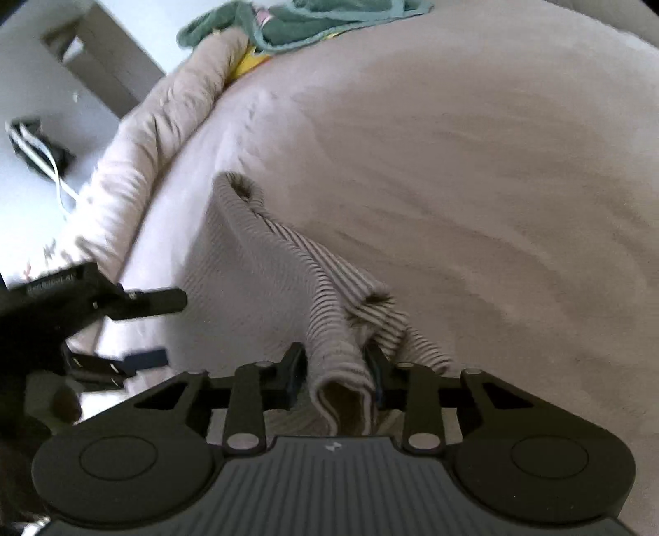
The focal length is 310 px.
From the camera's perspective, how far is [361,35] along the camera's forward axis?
53.0 centimetres

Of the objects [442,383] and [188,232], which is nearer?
[442,383]

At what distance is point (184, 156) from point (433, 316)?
0.653 metres

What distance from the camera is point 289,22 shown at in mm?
651

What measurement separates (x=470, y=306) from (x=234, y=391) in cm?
14.3

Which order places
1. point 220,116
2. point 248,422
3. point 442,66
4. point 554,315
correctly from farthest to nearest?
point 220,116
point 442,66
point 554,315
point 248,422

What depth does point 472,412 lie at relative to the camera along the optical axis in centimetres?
6.9

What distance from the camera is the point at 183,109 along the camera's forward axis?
0.653m

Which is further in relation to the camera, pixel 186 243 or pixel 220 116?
pixel 220 116

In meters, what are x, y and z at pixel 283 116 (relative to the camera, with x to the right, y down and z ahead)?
(-0.082, -0.267, 0.441)

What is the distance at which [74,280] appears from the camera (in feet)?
0.571

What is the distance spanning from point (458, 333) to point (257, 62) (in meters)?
1.003

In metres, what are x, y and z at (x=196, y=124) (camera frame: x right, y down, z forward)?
(-0.370, -0.421, 0.685)

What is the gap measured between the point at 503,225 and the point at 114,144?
31.17 inches

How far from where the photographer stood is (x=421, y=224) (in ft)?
0.722

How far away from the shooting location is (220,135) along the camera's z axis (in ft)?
1.792

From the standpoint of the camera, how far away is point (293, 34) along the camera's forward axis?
67.0 centimetres

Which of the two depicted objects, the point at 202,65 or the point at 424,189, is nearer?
the point at 424,189

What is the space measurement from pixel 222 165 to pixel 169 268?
19.5 centimetres

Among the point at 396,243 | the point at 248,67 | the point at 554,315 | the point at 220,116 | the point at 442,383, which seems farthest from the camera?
the point at 248,67

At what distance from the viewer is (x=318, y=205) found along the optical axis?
0.287 m

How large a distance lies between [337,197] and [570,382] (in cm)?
24.1

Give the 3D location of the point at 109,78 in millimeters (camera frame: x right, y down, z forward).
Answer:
(-2351, -2130, 1997)
